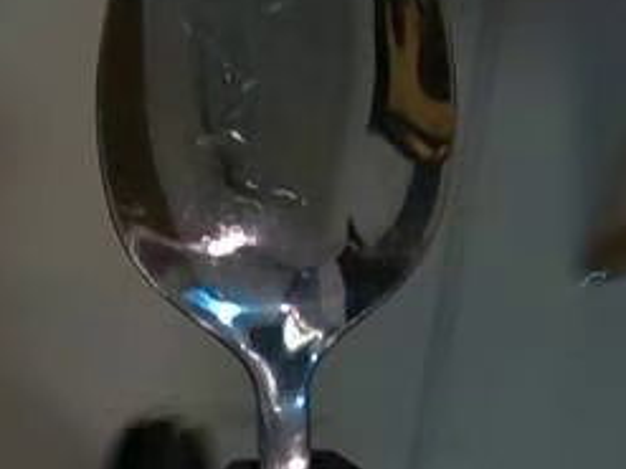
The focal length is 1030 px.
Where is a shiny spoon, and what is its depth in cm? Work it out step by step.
Pixel: (277, 62)
Opposite edges: (100, 149), (449, 149)
Size in the image = 449 - 100 = 349 px
Real size ≈ 4.2 cm
Distance = focal length * real size / size in the image = 1030 * 4.2 / 349 = 12.4 cm
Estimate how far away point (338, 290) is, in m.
0.120
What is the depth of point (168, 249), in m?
0.124
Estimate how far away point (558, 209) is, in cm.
64.9
